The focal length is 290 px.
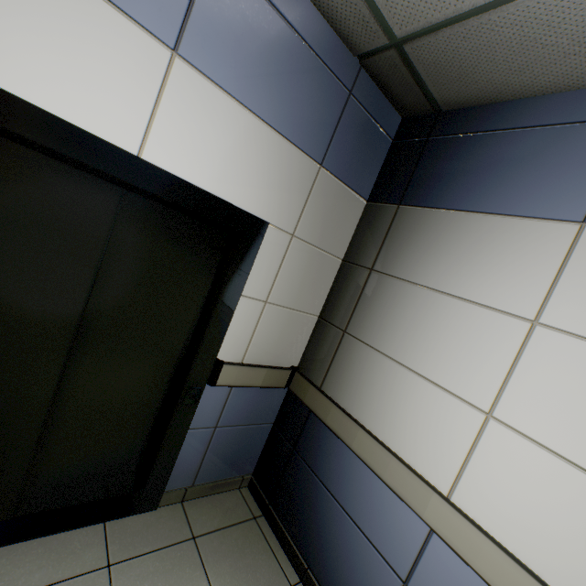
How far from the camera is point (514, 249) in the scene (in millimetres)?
1526

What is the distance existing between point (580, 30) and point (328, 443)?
8.25 feet

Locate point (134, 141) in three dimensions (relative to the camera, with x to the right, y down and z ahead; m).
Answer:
(-0.73, -0.69, 1.34)

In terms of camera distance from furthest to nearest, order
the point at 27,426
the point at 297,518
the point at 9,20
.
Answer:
the point at 297,518, the point at 27,426, the point at 9,20

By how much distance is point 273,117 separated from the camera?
66.3 inches

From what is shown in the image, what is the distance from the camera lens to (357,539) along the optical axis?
1.76 meters

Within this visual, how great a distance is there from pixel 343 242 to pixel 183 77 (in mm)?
1454

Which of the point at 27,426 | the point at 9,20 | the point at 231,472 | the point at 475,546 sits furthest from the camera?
the point at 231,472

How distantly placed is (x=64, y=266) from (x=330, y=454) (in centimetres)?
195

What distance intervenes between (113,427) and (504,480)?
2.14m

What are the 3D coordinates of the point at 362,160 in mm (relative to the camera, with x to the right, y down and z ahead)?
(512, -981, 2172)

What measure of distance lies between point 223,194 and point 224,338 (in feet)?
3.00

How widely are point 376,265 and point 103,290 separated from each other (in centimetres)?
172

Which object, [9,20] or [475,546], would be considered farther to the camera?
[475,546]

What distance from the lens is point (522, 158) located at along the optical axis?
5.24 feet

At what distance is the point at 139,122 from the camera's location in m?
1.33

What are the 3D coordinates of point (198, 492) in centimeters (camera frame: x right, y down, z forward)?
(-72, 152, 223)

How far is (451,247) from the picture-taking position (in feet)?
5.78

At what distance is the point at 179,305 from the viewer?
182cm

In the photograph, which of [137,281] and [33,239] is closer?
[33,239]

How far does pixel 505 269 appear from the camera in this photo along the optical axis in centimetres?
153

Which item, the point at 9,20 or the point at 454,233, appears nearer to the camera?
the point at 9,20

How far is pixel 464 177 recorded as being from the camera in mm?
1806
